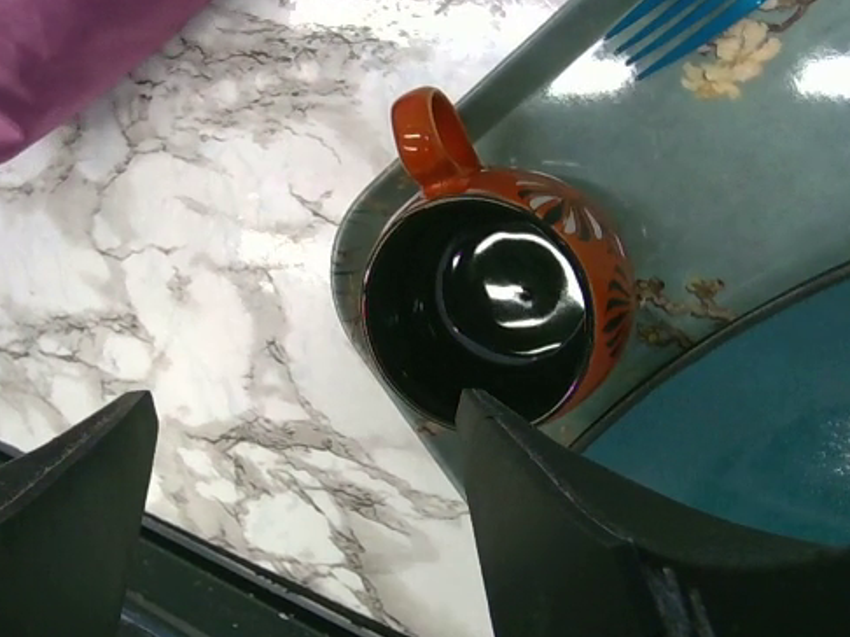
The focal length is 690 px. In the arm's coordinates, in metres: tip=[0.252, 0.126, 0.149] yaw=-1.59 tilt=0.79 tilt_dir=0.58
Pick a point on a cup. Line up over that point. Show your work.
Cup: pixel (499, 280)
Where the gripper would land: (465, 304)
Offset right in the picture ≈ 0.010 m
Offset up in the picture ≈ 0.009 m
Picture right, in the arm's axes = (cos(yaw), sin(yaw)) = (cos(-1.59), sin(-1.59)) = (-0.019, -1.000)
Picture up, in the arm's axes = (-sin(yaw), cos(yaw)) = (1.000, -0.019)
Move = offset right × picture right + offset up × picture up = 0.010 × (-0.019, -1.000) + 0.009 × (1.000, -0.019) = (0.009, -0.010) m
Target = tip + move = (0.252, 0.126) + (0.009, -0.010) = (0.261, 0.116) m
Distance to move = √(0.009² + (-0.010)²) = 0.013 m
Lined up before moving (within 0.02 m)? 0.013 < 0.02, so yes
